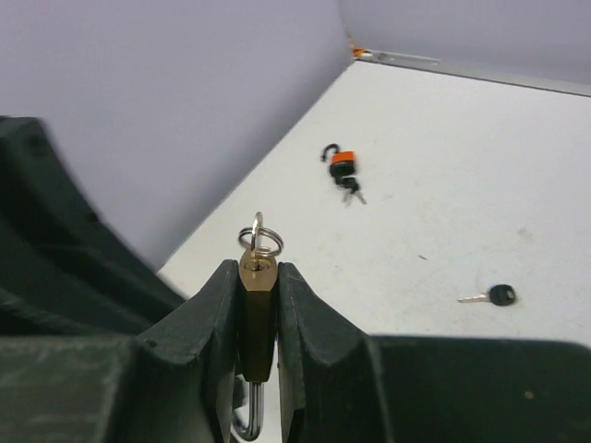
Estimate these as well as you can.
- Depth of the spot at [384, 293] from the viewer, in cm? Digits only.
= 56.0
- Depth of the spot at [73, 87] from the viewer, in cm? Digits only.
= 55.9
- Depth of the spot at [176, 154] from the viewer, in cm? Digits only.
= 72.6
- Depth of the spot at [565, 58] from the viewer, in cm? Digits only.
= 64.6
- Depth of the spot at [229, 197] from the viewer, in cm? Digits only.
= 78.9
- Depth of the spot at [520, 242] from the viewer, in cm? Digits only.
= 53.4
